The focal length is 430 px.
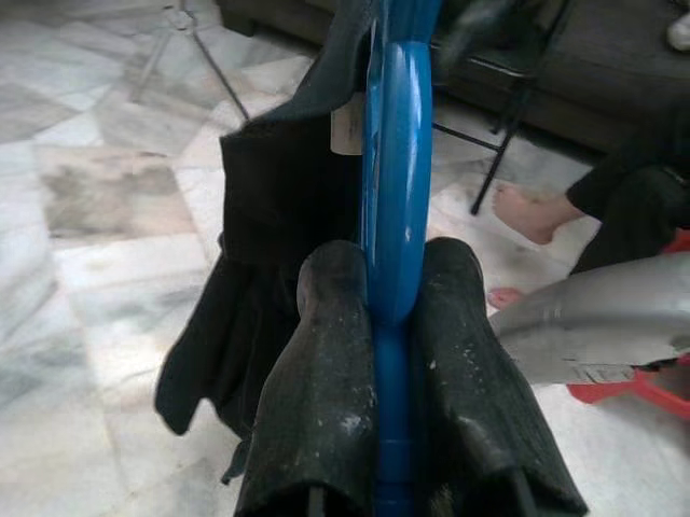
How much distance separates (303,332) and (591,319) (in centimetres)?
39.1

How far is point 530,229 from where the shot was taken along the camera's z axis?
1064mm

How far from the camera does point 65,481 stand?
72.2 cm

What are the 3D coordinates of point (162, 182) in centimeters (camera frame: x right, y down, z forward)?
(-50.6, -21.0, 116.6)

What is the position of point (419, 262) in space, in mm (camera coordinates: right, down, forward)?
(12, 0, 73)

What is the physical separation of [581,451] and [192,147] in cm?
125.7

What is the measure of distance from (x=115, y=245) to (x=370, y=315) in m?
1.096

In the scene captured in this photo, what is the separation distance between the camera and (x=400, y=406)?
68 mm

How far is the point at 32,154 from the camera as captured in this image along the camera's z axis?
115.9 centimetres

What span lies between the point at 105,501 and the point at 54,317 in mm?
396

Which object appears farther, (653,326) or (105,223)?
(105,223)

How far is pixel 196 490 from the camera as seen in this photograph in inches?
29.12

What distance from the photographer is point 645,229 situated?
753 millimetres

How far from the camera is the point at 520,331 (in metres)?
0.456

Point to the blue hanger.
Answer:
[395, 215]

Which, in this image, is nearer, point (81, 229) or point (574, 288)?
point (574, 288)

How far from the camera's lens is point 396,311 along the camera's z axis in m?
0.073

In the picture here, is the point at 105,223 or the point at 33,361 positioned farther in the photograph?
the point at 105,223
